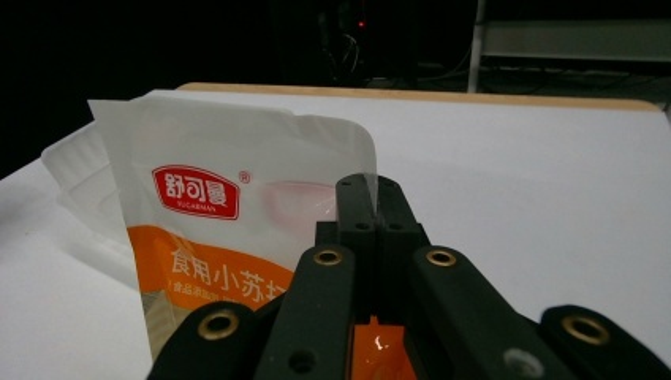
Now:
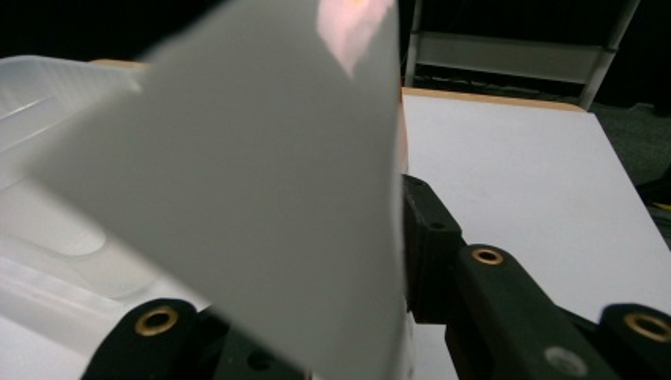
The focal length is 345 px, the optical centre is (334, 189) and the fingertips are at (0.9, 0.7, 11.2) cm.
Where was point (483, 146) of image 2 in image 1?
[533, 152]
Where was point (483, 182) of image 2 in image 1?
[529, 190]
